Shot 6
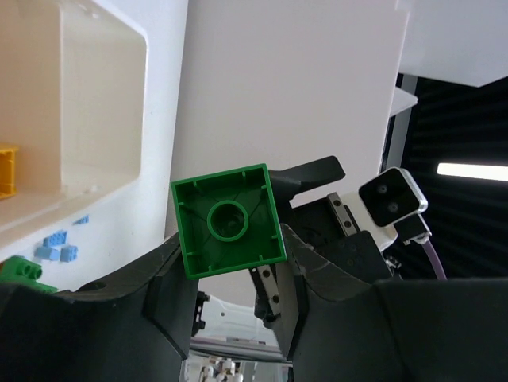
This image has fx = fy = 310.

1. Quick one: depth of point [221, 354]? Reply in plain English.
Approximately 81.6 cm.
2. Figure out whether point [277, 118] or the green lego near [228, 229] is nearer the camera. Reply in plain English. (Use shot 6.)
Looks like the green lego near [228, 229].
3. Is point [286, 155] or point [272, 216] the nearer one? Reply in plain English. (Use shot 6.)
Going with point [272, 216].
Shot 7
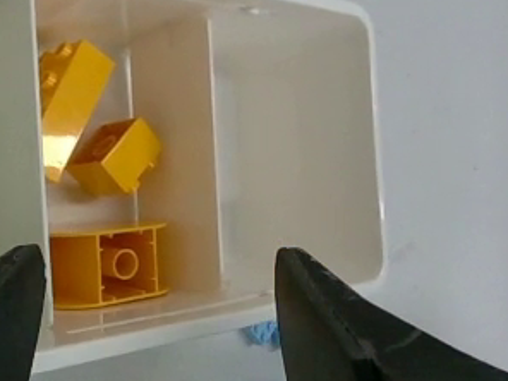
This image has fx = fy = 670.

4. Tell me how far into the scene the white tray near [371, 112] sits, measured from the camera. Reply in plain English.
It's about 34.2 cm away.
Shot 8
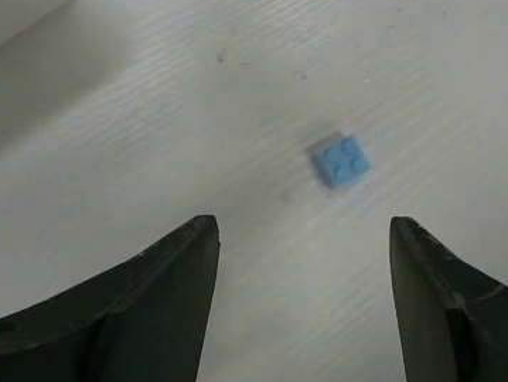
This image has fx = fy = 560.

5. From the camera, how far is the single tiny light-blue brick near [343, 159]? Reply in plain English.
The camera is 21.2 cm from the single tiny light-blue brick near [343, 159].
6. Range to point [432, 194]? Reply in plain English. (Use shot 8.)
Point [432, 194] sits about 22.4 cm away.
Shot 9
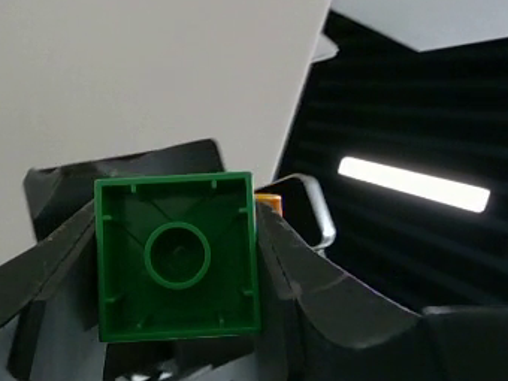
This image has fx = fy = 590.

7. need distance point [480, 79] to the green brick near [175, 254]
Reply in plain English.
Best guess: 323.0 cm.
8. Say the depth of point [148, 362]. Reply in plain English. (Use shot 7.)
Roughly 35.1 cm.
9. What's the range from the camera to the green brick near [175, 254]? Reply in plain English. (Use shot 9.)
Estimated at 12.7 cm.
